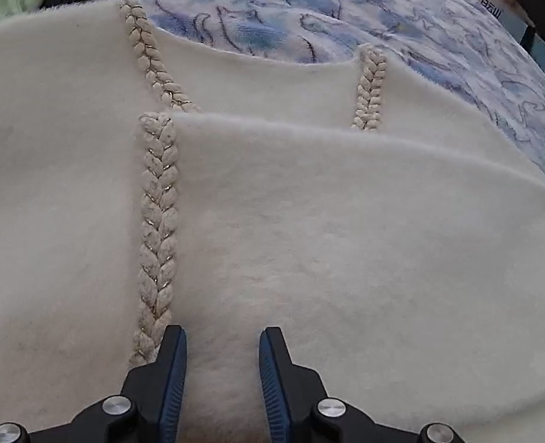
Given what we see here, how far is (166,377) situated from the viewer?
85 millimetres

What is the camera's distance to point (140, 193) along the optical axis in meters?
0.144

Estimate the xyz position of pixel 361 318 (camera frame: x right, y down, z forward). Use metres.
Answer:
(0.036, 0.038, 0.139)

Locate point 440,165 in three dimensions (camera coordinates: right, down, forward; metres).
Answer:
(0.108, -0.036, 0.214)

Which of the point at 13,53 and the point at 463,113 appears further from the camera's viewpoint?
the point at 463,113

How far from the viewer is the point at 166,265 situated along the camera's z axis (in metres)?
0.129

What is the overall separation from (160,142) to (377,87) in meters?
0.170

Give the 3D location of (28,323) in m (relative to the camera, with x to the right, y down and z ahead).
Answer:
(-0.086, 0.036, 0.104)

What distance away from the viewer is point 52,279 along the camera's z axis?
11.6 centimetres

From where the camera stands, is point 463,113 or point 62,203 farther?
point 463,113

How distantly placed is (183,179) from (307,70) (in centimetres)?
13.8

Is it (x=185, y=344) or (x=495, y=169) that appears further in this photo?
(x=495, y=169)

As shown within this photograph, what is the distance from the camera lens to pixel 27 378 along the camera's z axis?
9.5 cm

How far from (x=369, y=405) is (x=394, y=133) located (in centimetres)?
16.9

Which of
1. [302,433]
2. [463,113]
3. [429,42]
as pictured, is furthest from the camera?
[429,42]

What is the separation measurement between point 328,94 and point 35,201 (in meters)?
0.185

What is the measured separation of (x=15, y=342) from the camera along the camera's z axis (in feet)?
0.325

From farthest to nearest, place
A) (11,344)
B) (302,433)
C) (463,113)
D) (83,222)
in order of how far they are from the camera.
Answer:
(463,113) → (83,222) → (11,344) → (302,433)

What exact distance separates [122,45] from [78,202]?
10.0cm

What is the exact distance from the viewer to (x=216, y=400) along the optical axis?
0.358 feet

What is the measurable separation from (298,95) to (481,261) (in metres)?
0.148

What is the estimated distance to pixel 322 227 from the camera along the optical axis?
6.28 inches

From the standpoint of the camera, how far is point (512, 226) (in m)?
0.217
